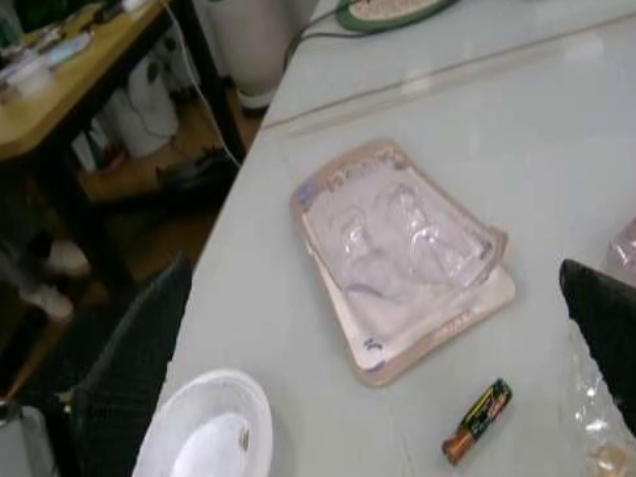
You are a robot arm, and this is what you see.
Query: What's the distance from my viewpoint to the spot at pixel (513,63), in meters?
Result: Approximately 0.406 m
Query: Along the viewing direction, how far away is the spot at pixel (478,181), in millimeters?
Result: Approximately 322 mm
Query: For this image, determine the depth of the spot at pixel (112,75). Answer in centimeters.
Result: Approximately 113.5 cm
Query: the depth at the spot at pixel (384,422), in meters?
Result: Approximately 0.233 m
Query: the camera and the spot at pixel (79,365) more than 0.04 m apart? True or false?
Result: True
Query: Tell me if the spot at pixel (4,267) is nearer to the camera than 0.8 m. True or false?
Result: False
